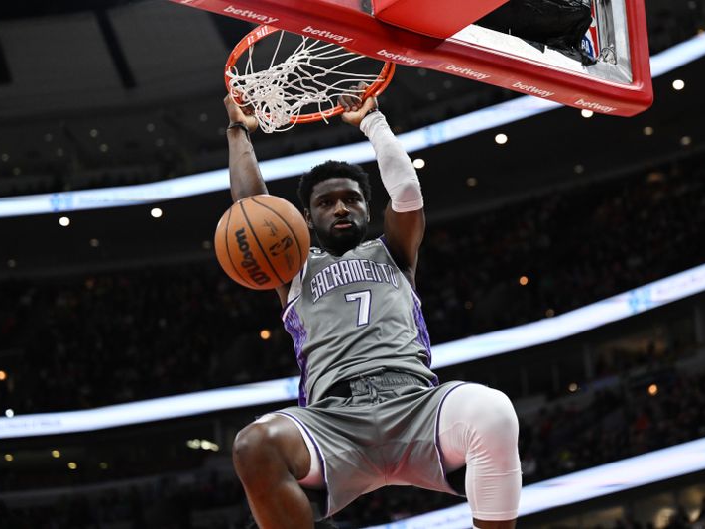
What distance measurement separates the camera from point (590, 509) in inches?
644

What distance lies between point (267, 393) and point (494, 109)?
21.5ft

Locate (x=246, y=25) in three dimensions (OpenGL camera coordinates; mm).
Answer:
(-1966, 4428, -18685)

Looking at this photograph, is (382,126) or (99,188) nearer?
(382,126)

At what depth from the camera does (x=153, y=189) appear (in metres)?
19.3

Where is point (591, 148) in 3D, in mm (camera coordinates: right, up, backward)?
(4861, 2360, -20523)

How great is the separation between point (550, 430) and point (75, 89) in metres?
11.2

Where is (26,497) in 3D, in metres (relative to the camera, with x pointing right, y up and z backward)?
(-5.89, -4.21, -18.21)

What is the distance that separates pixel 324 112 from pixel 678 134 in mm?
16442

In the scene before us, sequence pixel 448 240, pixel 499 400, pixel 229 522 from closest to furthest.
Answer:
1. pixel 499 400
2. pixel 229 522
3. pixel 448 240

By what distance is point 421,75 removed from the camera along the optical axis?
63.0 ft

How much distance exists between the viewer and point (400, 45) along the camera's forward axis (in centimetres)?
397

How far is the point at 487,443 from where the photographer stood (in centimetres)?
332

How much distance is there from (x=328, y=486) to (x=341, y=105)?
1.83 m

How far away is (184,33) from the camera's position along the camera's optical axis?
19.2m

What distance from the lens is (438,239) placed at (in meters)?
20.8

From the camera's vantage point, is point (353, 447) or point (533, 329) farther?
point (533, 329)

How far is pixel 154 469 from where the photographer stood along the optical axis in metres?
18.7

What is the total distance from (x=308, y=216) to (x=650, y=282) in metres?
13.7

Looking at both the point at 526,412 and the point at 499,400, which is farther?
the point at 526,412

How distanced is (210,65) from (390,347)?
667 inches

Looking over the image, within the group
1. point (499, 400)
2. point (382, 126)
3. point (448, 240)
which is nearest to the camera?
point (499, 400)

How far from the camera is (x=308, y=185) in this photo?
434 cm
